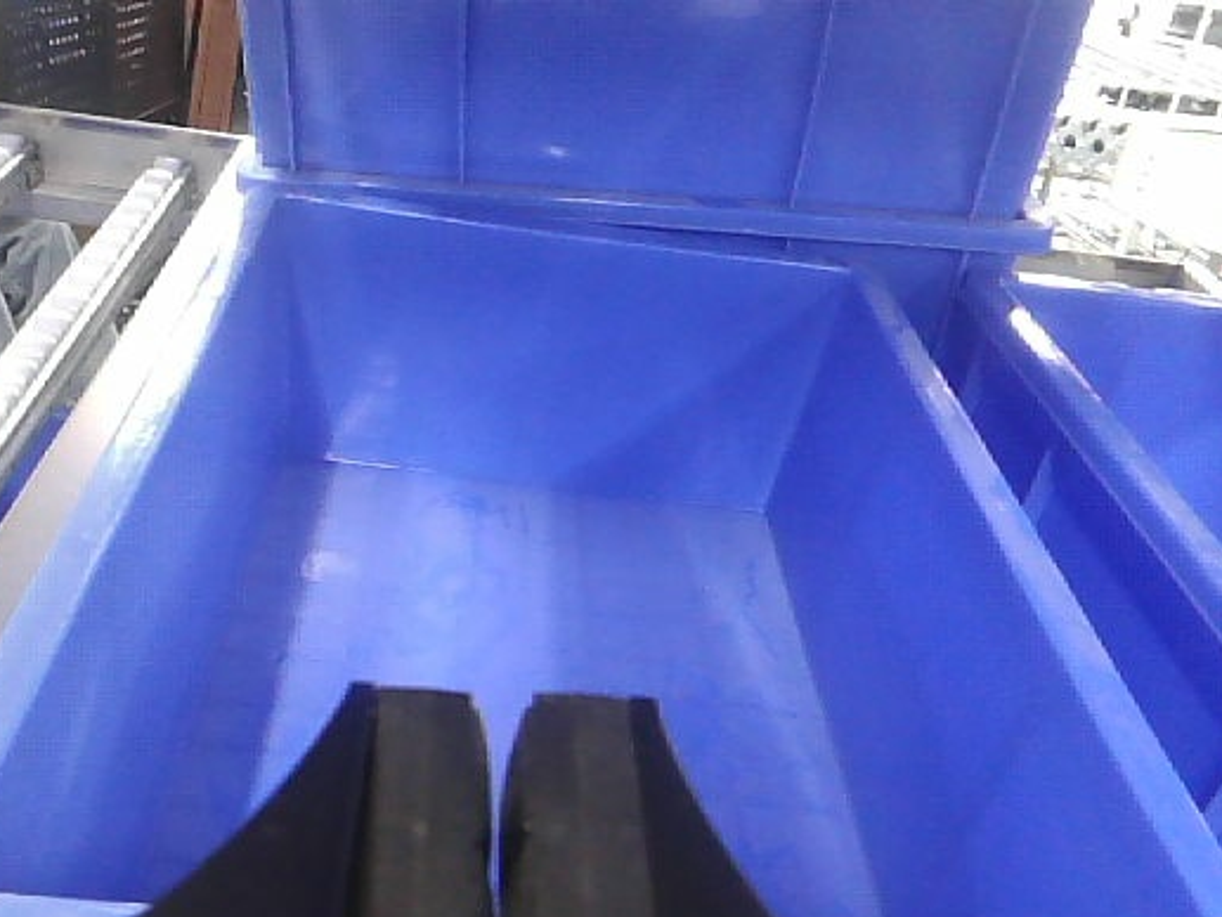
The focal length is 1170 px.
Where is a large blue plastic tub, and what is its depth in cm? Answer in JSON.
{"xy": [497, 462], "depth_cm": 71.9}
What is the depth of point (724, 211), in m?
0.661
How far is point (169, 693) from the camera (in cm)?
48.5
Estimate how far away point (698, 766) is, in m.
0.553
